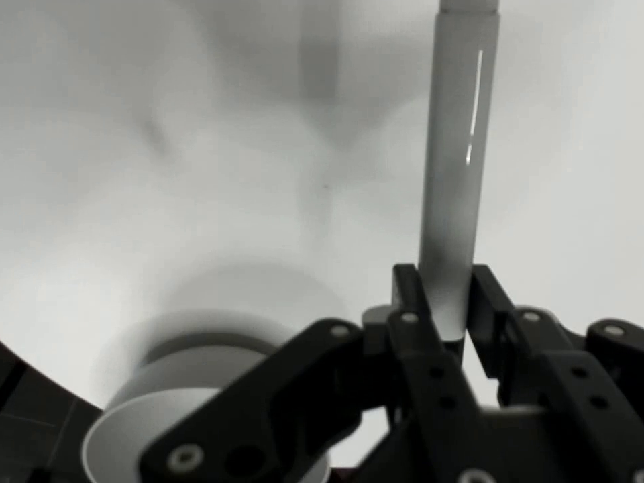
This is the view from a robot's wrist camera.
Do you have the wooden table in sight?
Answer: nope
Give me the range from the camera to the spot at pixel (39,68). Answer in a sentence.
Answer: Looking through the camera, the spot at pixel (39,68) is about 257 mm away.
